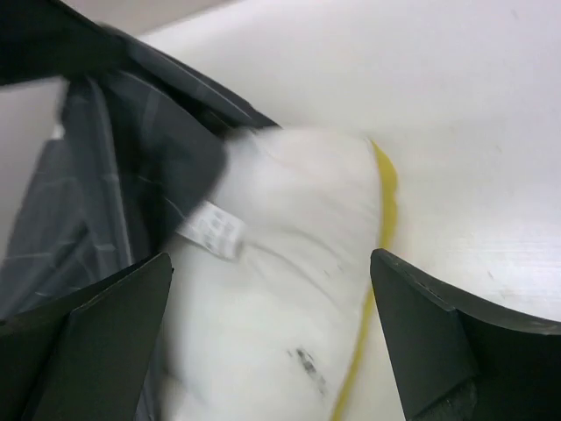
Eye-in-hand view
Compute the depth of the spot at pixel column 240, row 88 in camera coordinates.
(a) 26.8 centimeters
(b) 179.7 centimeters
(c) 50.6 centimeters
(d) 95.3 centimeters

c

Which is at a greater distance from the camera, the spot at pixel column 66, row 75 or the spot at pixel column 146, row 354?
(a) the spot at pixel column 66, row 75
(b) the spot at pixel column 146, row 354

a

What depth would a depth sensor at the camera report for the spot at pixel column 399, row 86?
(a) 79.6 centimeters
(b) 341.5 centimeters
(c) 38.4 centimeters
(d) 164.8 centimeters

c

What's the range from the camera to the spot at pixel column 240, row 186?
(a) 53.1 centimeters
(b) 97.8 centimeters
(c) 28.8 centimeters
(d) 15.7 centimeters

c

